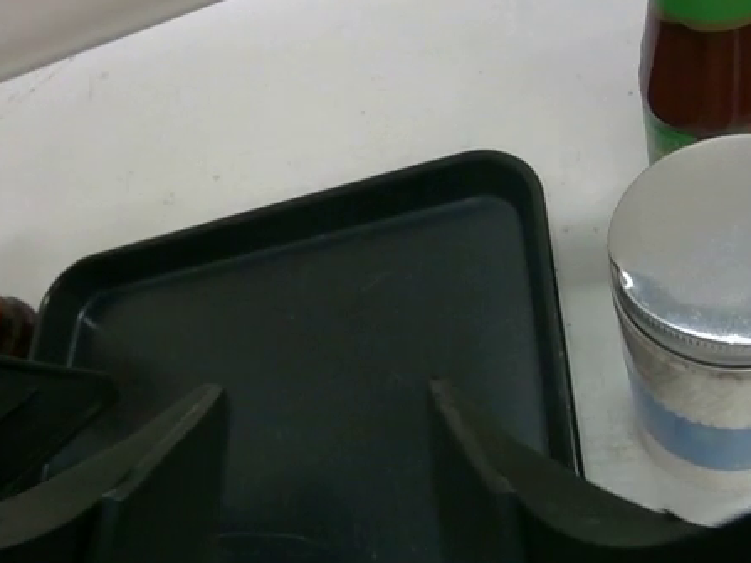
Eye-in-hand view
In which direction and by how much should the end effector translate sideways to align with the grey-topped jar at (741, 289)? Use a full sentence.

In the left-right direction, the grey-topped jar at (741, 289) is displaced from the claw by 9 centimetres right.

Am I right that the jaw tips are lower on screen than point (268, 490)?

No.

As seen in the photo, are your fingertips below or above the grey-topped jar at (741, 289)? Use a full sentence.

The fingertips appear below the grey-topped jar at (741, 289) in the photo.

